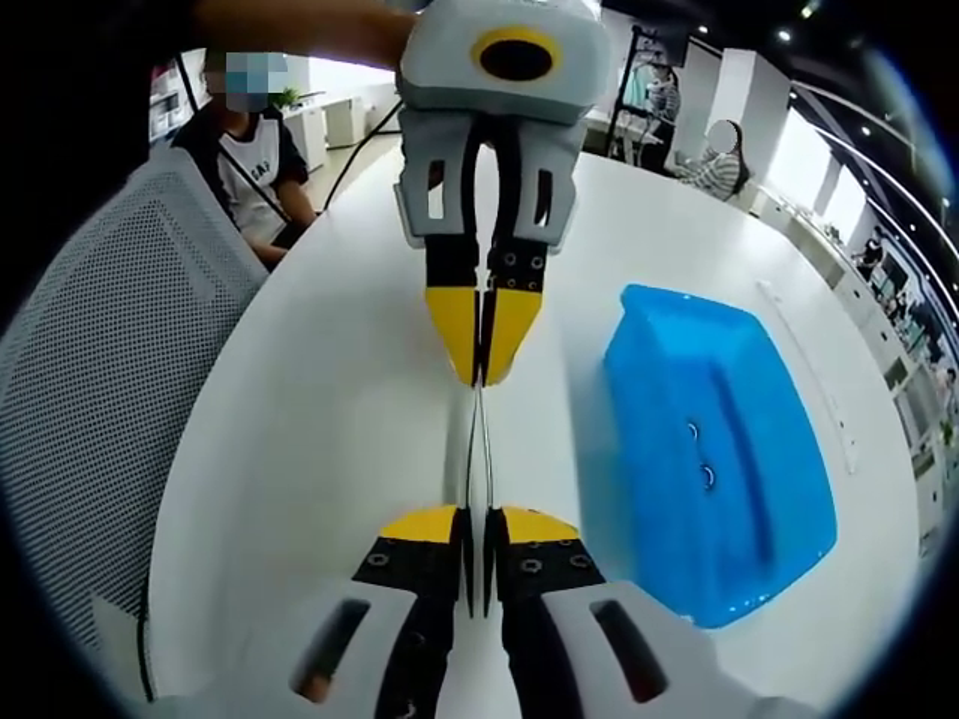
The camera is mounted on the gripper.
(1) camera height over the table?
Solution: 14.2 cm.
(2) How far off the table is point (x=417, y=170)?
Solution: 10.1 cm.
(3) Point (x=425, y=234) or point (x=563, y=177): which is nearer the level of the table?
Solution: Point (x=425, y=234).
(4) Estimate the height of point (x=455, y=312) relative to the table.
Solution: 5.1 cm.
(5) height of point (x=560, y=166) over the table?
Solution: 10.6 cm.
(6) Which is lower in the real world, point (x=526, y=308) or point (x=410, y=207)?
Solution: Point (x=526, y=308).
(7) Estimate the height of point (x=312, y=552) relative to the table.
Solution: 0.0 cm.
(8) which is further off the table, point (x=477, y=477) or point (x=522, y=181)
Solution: Point (x=522, y=181).
